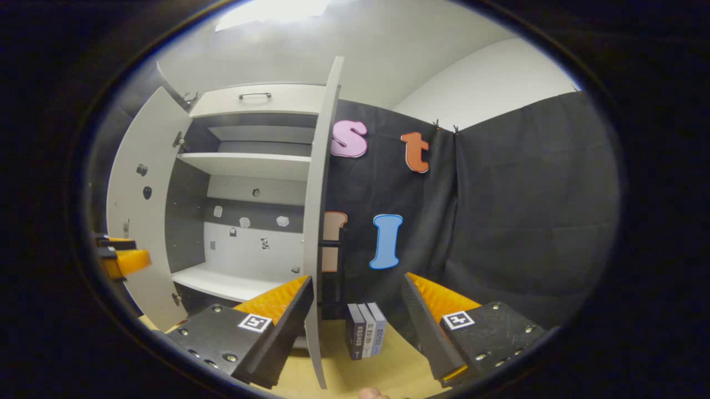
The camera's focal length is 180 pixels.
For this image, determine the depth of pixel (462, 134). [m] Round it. 0.82 metres
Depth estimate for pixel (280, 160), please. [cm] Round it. 42 centimetres
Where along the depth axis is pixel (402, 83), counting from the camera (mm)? 1309 millimetres
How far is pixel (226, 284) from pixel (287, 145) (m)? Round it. 0.64 metres
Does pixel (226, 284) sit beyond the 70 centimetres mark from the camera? no
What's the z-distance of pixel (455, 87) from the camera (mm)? 900 millimetres
